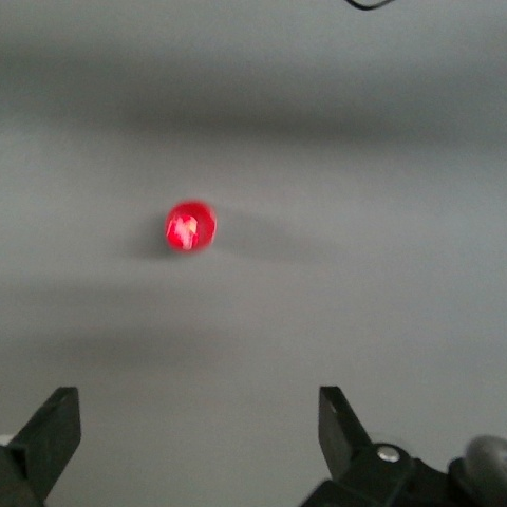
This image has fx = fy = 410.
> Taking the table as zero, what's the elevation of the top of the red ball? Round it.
17 centimetres
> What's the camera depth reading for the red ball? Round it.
33 centimetres
